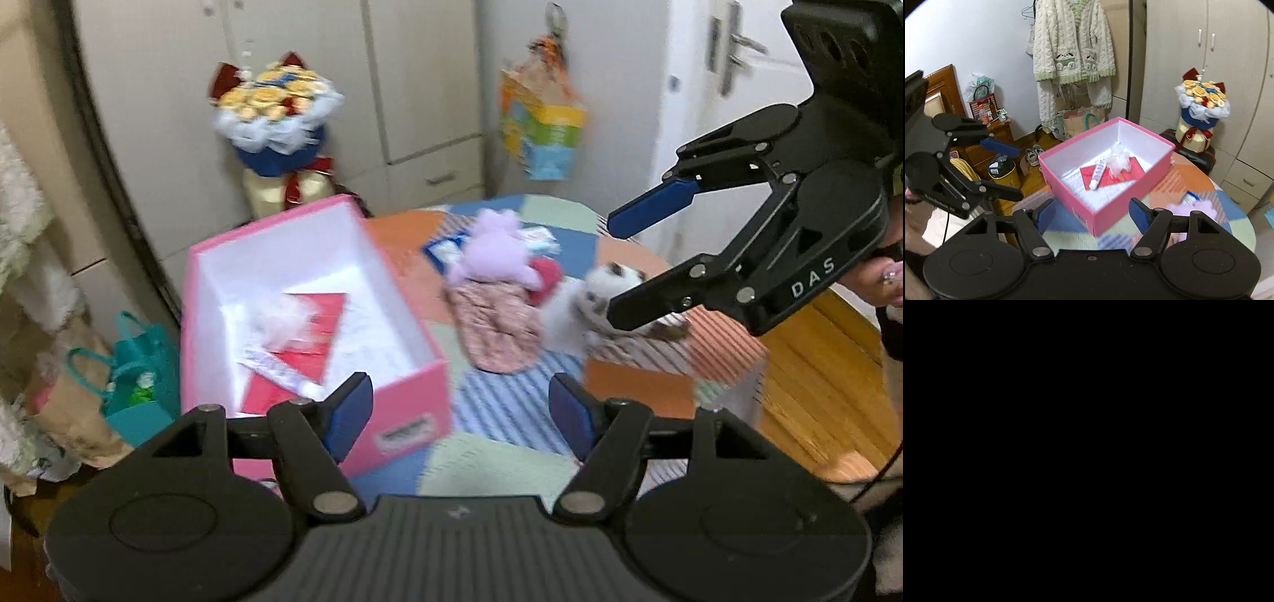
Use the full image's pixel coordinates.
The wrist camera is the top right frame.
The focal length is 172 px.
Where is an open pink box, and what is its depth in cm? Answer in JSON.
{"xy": [1071, 194], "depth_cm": 31.0}
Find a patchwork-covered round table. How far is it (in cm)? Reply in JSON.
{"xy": [1192, 182], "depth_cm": 46.9}
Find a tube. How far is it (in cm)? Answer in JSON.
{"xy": [1098, 173], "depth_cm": 47.4}
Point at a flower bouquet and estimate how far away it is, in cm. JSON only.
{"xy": [1202, 104], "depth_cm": 57.0}
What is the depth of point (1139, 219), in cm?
11.0
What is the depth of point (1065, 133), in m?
1.335
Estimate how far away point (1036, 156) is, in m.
1.520
